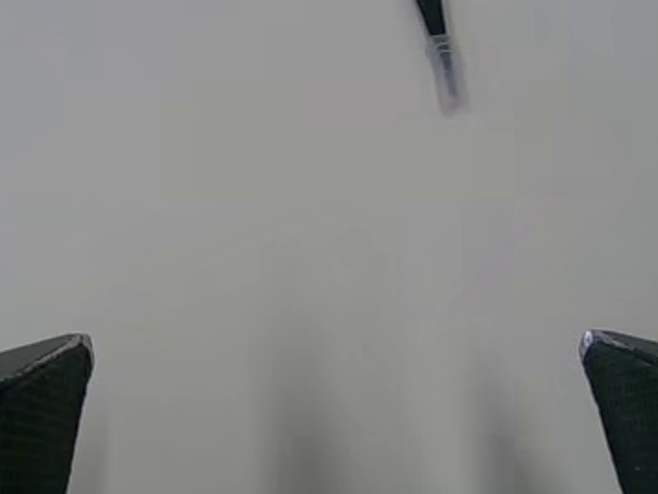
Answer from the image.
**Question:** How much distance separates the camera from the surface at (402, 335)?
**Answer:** 5.6 inches

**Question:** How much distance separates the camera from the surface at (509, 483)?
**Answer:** 4.9 inches

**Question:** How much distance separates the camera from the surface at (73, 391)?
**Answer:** 3.7 inches

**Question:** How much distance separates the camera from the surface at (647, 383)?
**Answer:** 3.5 inches

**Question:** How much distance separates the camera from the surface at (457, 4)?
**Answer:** 7.9 inches

